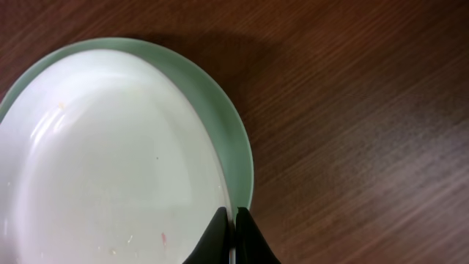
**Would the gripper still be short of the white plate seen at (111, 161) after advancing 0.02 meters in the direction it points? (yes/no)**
Yes

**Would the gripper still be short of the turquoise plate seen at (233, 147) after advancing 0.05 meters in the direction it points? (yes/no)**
Yes

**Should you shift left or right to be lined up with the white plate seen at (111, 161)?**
Left for the white plate seen at (111, 161).

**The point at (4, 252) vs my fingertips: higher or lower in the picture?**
In the picture, the point at (4, 252) appears lower than the fingertips.

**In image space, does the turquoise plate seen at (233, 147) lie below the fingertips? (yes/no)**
No.

